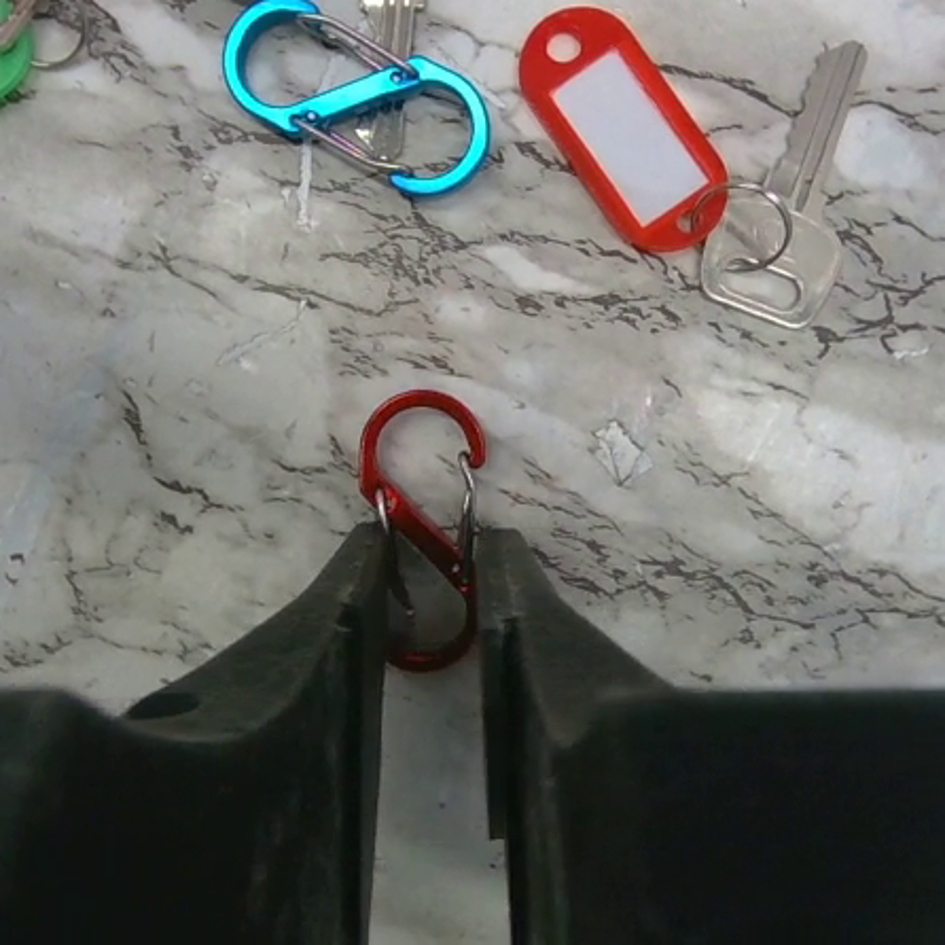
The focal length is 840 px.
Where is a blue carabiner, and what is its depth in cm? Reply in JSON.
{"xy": [393, 81], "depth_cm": 14.5}
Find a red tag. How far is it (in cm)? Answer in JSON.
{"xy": [600, 96], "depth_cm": 15.0}
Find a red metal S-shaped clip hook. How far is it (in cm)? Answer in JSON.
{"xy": [407, 520], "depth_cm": 15.2}
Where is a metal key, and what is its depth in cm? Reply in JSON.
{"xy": [751, 229], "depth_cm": 14.9}
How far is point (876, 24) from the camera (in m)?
0.150
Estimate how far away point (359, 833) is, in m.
0.119
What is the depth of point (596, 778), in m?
0.046
